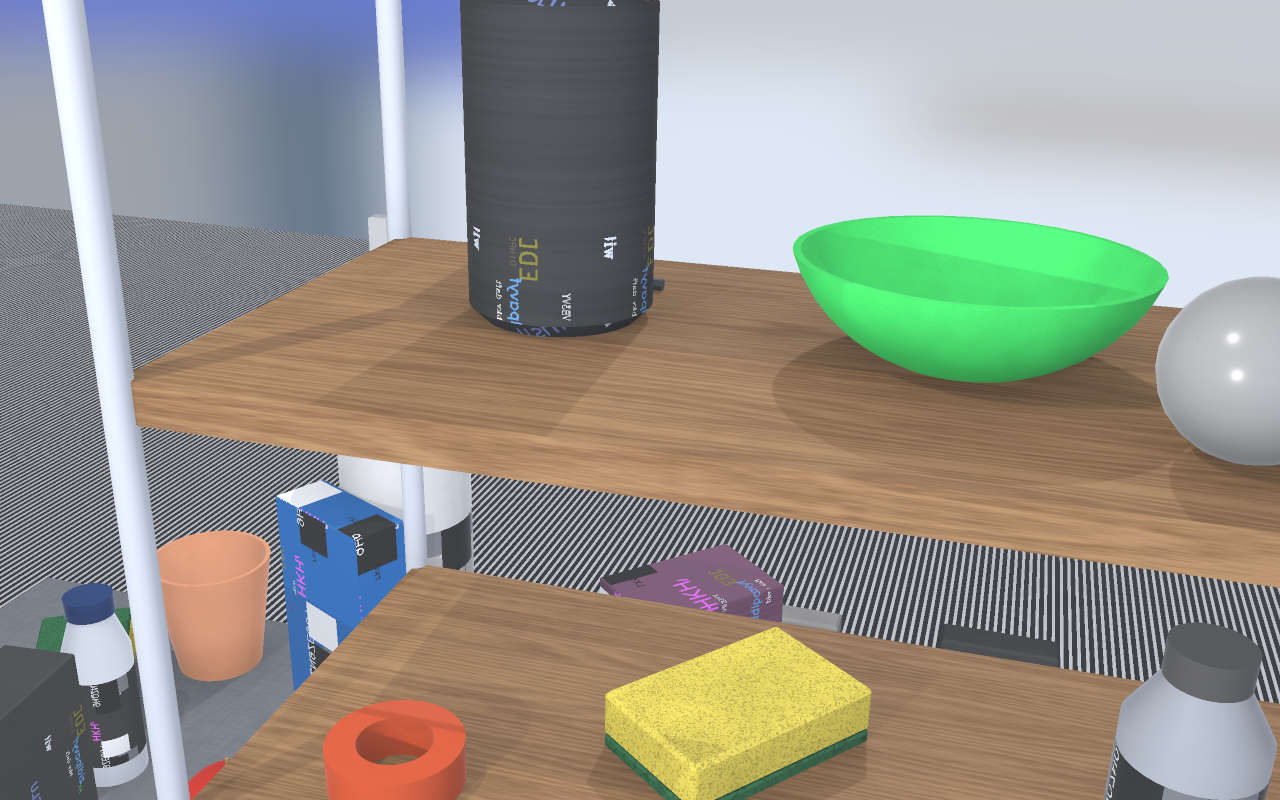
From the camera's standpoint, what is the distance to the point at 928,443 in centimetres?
39.8

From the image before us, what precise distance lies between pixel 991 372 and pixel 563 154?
0.557ft

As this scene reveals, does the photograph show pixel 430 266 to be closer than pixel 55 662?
Yes

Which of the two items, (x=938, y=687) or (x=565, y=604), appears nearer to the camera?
(x=938, y=687)

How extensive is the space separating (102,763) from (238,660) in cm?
13.8

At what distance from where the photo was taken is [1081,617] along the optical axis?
2765mm

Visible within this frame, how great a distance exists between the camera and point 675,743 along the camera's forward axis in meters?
0.510

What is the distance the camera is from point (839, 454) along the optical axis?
0.389 metres

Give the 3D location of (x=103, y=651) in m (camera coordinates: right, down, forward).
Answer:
(-0.338, 0.159, 0.799)

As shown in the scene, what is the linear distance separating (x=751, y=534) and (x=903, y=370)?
2670mm

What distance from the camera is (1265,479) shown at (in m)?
0.378

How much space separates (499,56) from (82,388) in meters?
3.877

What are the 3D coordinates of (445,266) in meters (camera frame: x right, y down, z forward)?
(-0.089, -0.061, 0.583)

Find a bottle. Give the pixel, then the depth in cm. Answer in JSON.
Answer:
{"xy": [1195, 724], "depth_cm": 42.6}

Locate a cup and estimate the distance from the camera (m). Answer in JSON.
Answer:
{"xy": [217, 611], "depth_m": 0.914}

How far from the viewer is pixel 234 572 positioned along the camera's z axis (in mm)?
984

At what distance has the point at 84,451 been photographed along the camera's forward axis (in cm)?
349.5

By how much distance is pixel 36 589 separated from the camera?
106.3cm

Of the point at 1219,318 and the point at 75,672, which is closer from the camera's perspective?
the point at 1219,318
